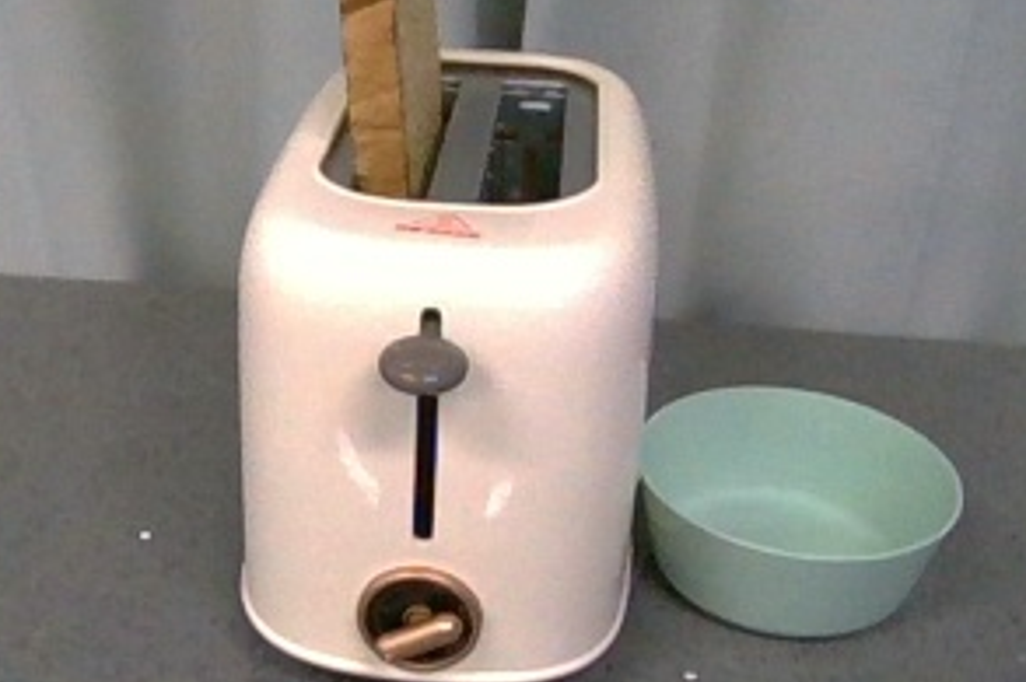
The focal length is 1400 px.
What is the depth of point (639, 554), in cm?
55.0
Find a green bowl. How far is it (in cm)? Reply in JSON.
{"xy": [796, 505], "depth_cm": 57.5}
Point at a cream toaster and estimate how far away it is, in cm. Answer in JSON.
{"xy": [446, 347], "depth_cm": 37.5}
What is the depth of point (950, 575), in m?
0.546
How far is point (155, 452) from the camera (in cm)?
61.4
